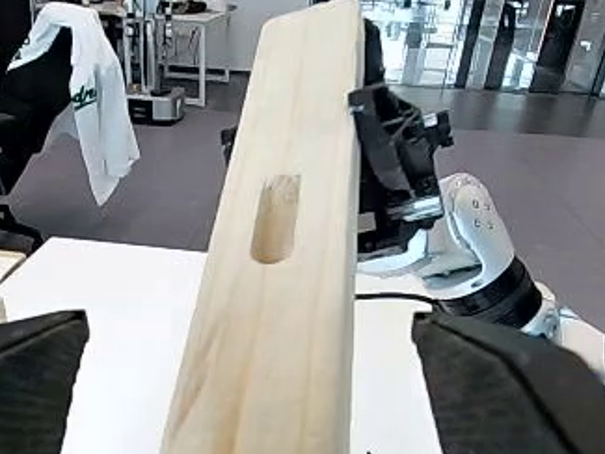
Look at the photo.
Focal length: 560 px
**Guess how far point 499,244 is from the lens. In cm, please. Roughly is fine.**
About 36 cm.

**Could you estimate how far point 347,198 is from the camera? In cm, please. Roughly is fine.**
The camera is 17 cm from point 347,198.

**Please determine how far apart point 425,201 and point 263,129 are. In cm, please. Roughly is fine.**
Roughly 10 cm in a straight line.

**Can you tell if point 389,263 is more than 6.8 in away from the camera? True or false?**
True

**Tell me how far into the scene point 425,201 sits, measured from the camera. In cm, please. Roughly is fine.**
Approximately 28 cm.

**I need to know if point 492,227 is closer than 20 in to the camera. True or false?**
True

